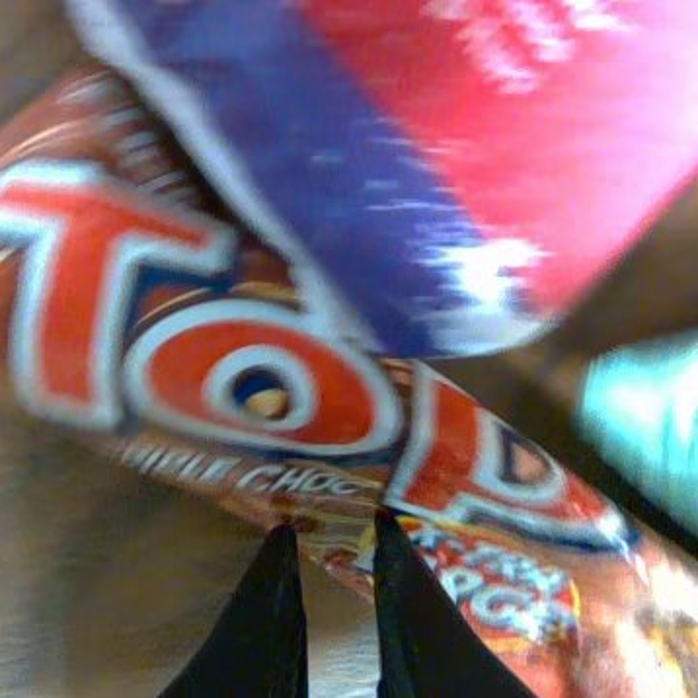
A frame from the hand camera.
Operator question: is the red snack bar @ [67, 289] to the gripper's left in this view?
Yes

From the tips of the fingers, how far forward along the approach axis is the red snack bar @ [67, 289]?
0.006 m

